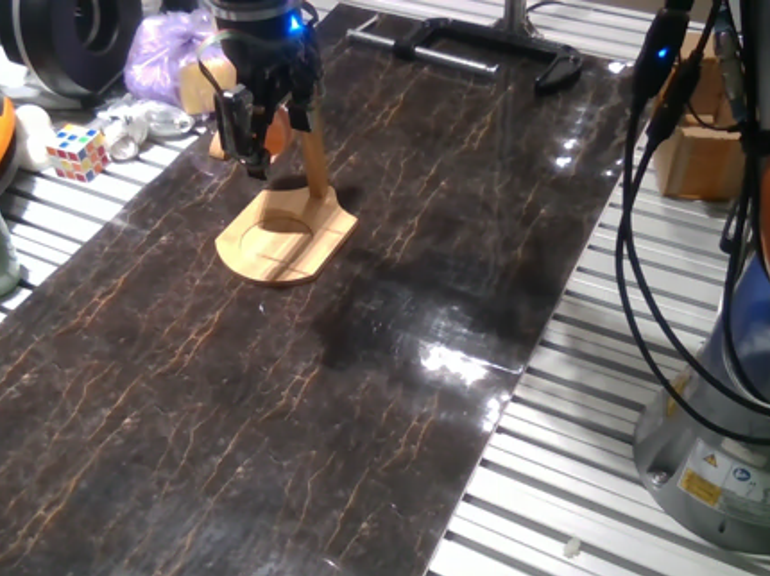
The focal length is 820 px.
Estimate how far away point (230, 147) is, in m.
0.76
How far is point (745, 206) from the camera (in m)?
0.53
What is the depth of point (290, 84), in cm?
79.2
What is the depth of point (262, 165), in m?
0.79
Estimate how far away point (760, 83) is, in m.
0.49
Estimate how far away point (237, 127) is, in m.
0.73
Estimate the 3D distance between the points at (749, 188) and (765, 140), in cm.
3.6
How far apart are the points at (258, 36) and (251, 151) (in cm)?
11.1
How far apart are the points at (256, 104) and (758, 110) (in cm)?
44.1
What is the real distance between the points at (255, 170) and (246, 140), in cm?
4.6
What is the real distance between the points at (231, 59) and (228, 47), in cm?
1.2
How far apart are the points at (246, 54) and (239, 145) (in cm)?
8.0
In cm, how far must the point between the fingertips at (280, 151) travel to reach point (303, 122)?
4.3
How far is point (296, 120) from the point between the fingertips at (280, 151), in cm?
4.4
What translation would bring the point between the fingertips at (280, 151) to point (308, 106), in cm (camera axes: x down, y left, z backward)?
-4.5, -2.9, 0.0
